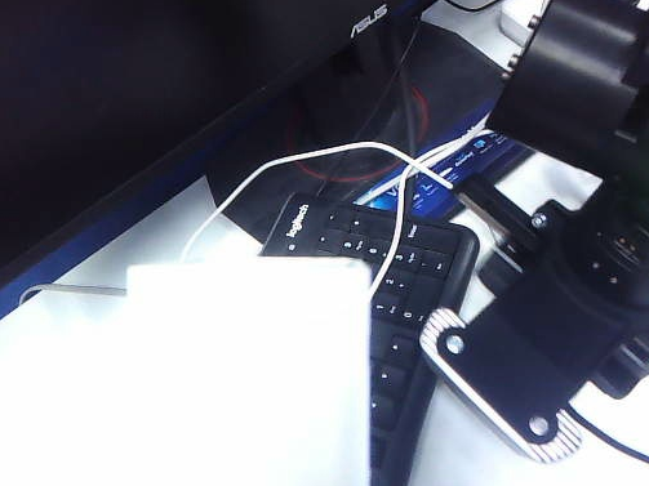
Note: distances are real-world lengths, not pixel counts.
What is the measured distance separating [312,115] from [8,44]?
0.772 feet

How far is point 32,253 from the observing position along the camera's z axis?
33.6 cm

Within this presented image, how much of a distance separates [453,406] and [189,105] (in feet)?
0.792

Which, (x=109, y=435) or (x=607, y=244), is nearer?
(x=607, y=244)

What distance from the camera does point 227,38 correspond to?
12.51 inches

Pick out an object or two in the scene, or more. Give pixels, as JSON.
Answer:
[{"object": "thin white Type-C cable", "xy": [280, 161]}]

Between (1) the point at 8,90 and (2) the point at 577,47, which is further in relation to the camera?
(1) the point at 8,90

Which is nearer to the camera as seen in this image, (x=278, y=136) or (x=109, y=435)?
(x=109, y=435)

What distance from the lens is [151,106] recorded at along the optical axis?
1.042 ft

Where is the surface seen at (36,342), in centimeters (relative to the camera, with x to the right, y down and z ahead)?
(-23.0, 7.9, 46.9)

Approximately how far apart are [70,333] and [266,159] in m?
0.211

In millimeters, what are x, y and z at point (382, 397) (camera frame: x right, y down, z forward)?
(34, 90, 340)

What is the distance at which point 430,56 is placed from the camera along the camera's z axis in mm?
518

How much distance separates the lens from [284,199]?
1.534ft

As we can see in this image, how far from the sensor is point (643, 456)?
0.325 m

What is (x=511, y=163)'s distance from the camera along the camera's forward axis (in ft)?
1.443

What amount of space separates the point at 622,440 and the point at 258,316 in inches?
12.33

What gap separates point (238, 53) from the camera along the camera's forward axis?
32.8 centimetres
